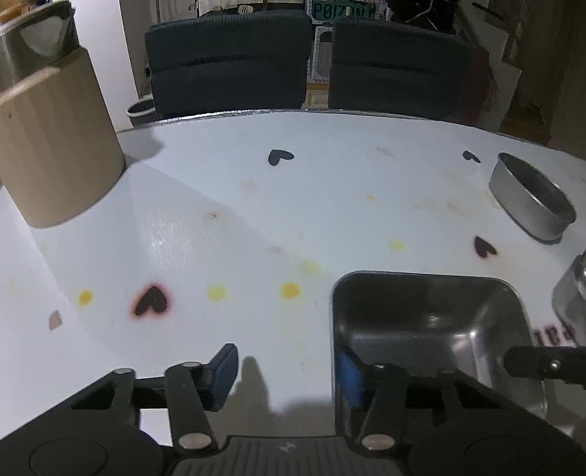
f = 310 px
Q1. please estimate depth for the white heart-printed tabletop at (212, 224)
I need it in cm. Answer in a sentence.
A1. From the viewpoint of this photo, the white heart-printed tabletop at (212, 224) is 24.9 centimeters away.

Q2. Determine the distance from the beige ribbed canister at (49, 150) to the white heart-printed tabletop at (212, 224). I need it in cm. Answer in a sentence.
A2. Between the beige ribbed canister at (49, 150) and the white heart-printed tabletop at (212, 224), the distance is 16.9 centimeters.

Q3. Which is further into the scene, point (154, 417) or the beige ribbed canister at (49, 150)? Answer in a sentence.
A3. In terms of distance to the camera, between point (154, 417) and the beige ribbed canister at (49, 150) the larger belongs to the beige ribbed canister at (49, 150).

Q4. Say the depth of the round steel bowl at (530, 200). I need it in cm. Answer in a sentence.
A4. Measured from the camera, the round steel bowl at (530, 200) is 24.0 centimeters away.

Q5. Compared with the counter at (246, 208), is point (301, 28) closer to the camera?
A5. no

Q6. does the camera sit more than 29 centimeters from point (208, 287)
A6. no

